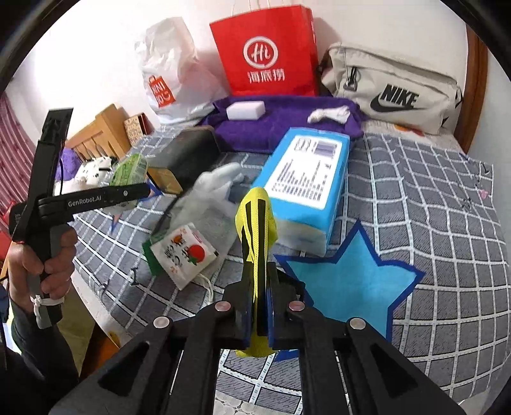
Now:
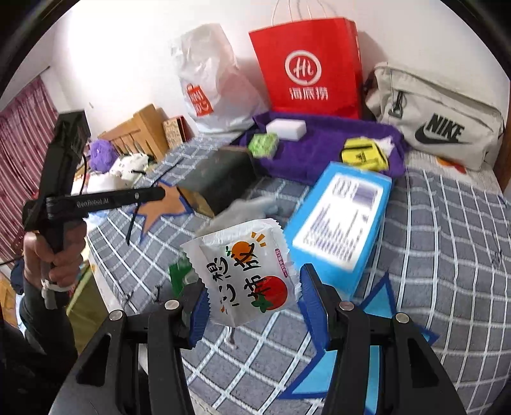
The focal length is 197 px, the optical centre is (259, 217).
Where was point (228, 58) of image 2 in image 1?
[189, 49]
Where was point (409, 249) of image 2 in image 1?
[376, 198]
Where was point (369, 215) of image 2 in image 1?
[332, 164]
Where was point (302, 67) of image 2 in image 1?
[260, 52]
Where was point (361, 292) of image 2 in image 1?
[337, 239]
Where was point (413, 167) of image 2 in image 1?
[370, 132]
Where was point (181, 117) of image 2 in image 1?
[142, 114]
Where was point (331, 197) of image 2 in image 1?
[293, 153]
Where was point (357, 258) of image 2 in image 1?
[326, 197]
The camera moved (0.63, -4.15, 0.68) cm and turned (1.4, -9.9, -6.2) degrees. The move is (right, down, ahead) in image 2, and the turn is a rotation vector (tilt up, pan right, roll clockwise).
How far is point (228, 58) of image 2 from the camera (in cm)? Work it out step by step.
In image 1: (189, 49)
Lens distortion: too large to triangulate
Estimated depth ≈ 36.4 cm
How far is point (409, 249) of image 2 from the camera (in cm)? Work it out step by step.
In image 1: (376, 198)
Lens distortion: too large to triangulate
Estimated depth ≈ 19.3 cm
